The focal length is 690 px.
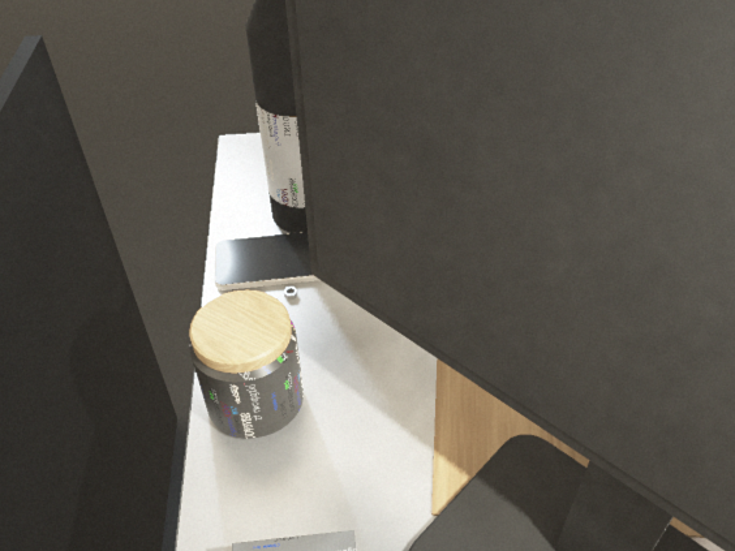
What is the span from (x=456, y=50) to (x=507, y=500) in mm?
367

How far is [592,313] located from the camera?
0.350 metres

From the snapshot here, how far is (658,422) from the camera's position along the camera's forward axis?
357 millimetres

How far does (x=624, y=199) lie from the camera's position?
30.2 centimetres

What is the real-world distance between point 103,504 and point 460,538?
60.8cm

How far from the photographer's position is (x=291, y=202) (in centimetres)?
77.6

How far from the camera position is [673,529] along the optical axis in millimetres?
527

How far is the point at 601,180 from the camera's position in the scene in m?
0.305

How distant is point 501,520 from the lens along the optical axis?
535 millimetres

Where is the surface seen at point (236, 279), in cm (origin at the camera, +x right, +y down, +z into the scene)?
(-14.0, 0.4, 74.2)

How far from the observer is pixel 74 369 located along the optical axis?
0.876 meters

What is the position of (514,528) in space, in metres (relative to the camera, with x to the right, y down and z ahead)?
(0.113, 0.195, 0.530)

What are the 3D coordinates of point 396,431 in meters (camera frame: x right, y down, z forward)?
(0.026, 0.138, 0.610)

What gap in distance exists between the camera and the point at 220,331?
55.8 cm
